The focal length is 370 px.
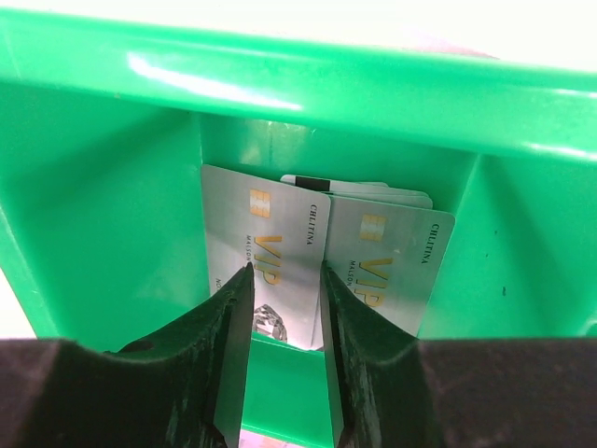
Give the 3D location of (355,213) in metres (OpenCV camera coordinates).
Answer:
(0.020, -0.005, 0.133)

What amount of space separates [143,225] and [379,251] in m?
0.084

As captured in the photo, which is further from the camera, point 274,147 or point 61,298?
point 274,147

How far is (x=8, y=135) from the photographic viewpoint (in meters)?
0.073

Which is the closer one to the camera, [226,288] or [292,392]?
[226,288]

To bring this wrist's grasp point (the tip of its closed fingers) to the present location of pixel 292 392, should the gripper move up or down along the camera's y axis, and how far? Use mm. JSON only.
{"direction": "down", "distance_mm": 59}

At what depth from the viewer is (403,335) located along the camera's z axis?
80 millimetres

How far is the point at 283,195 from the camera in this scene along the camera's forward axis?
0.137 meters

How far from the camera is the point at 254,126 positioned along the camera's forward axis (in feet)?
0.433

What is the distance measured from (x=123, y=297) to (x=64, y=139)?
0.052 metres

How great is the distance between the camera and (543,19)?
0.317ft

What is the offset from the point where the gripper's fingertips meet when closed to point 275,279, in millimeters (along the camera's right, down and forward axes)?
(-5, 3, 9)

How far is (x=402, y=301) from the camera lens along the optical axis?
148mm

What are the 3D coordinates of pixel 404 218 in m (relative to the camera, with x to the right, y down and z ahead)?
(0.037, -0.003, 0.130)

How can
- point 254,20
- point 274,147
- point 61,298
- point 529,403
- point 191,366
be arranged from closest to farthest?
point 529,403, point 191,366, point 61,298, point 254,20, point 274,147

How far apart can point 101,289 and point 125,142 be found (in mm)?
43

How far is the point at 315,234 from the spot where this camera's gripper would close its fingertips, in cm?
2.2

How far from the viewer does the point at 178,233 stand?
0.453 ft

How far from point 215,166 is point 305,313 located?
0.244 ft

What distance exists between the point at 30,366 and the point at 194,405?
3.7 cm

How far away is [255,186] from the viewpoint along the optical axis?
0.455ft

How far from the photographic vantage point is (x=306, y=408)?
0.168 metres

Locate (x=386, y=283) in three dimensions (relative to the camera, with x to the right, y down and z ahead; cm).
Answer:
(3.4, 2.3, 14.5)

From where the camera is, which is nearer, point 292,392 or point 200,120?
point 200,120

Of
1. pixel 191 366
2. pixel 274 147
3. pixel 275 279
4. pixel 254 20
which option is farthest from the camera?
pixel 275 279

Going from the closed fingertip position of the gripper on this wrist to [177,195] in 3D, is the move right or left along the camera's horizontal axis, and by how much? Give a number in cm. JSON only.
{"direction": "left", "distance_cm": 3.9}

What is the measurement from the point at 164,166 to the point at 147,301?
0.047 metres
